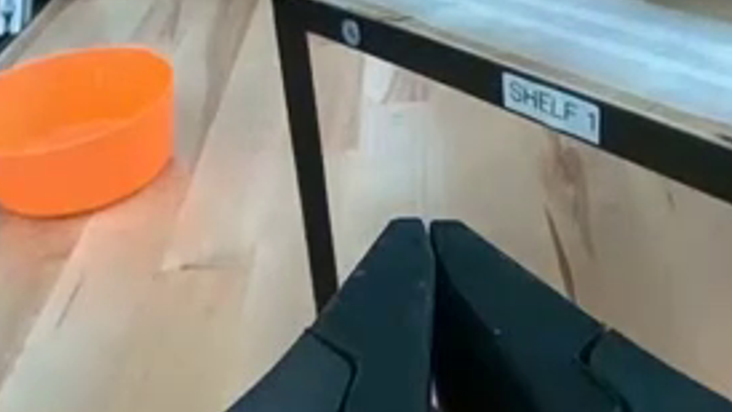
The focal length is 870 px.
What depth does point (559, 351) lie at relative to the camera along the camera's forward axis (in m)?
0.07

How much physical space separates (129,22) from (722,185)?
566mm

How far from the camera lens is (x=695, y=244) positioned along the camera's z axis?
0.36 meters

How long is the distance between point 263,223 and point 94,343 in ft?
0.31

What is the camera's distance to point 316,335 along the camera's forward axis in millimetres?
76

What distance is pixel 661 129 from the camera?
0.583ft

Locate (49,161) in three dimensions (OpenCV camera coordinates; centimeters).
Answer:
(-15.2, -2.2, 41.7)

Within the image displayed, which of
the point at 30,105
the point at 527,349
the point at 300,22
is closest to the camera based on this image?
the point at 527,349

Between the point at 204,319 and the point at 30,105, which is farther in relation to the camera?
the point at 30,105

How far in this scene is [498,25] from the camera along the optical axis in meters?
0.23

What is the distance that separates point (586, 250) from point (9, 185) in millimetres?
277

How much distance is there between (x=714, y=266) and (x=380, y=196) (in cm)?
15.2

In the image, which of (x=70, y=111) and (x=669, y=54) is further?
(x=70, y=111)

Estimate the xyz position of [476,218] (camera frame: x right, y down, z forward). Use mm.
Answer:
(50, 5, 396)

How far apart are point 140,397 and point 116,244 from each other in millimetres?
104

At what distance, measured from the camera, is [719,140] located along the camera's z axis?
16.9cm

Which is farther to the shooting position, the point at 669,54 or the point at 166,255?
the point at 166,255

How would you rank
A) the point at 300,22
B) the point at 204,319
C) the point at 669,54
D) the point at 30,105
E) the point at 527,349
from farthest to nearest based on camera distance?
the point at 30,105
the point at 204,319
the point at 300,22
the point at 669,54
the point at 527,349

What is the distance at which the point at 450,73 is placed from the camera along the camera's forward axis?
222 mm

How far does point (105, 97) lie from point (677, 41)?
37.1cm

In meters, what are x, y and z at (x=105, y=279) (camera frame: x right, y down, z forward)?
(-0.116, 0.032, 0.391)

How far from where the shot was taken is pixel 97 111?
1.643 ft

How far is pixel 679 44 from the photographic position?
203mm
